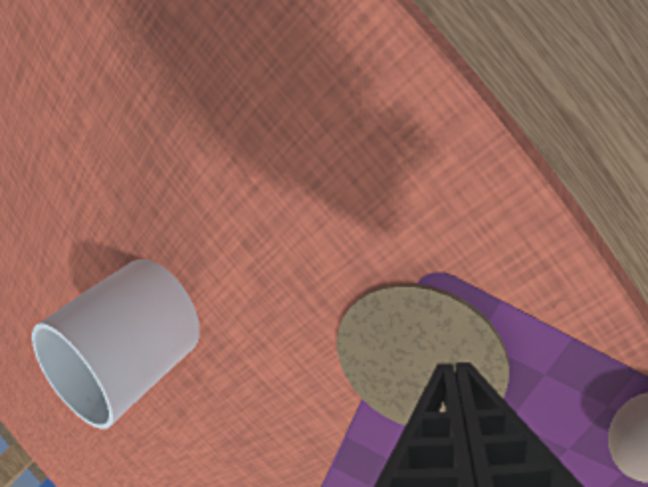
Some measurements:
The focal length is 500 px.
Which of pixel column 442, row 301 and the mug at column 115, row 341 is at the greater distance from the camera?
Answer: The mug at column 115, row 341, I'd say.
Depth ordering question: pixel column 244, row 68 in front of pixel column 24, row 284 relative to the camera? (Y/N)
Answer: Y.
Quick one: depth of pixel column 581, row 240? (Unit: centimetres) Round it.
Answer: 18cm from the camera.
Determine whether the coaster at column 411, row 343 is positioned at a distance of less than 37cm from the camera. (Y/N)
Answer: Y.
